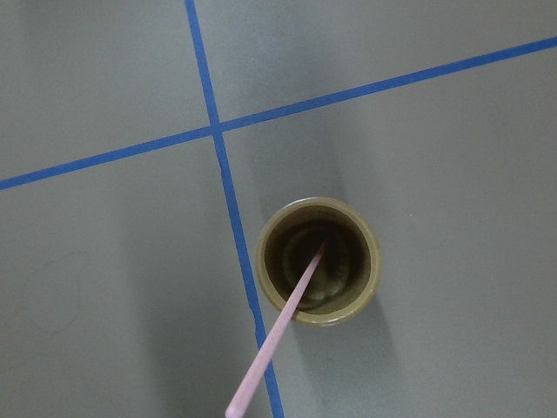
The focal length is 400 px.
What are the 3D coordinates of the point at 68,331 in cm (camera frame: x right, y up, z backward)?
(-20.6, -12.1, -39.2)

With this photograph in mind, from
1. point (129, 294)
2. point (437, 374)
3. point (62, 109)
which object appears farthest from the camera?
point (62, 109)

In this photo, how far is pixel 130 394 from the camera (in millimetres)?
379

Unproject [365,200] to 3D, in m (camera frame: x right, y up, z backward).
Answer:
(0.082, 0.007, -0.385)

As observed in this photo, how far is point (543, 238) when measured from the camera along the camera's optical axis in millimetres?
367

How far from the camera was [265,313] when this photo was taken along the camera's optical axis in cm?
37.8

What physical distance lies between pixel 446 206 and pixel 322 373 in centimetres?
19.2

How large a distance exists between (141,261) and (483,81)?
0.377m

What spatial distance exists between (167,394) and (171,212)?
17.1 centimetres

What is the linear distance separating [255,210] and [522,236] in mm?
249

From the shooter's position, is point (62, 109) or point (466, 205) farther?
point (62, 109)

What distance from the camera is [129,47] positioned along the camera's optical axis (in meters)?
0.427

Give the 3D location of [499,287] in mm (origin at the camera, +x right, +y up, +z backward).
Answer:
(199, -73, -364)

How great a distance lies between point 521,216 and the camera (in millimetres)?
371

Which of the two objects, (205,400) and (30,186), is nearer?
(205,400)

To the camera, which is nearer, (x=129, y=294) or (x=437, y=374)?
(x=437, y=374)

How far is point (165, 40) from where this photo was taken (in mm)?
425

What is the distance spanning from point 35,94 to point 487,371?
0.525m

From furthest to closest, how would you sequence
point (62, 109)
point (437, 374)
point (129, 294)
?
point (62, 109) > point (129, 294) > point (437, 374)

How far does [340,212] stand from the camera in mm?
258

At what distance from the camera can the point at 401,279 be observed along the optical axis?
0.372 m

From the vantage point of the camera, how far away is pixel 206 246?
1.285 feet

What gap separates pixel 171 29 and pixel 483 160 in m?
0.342
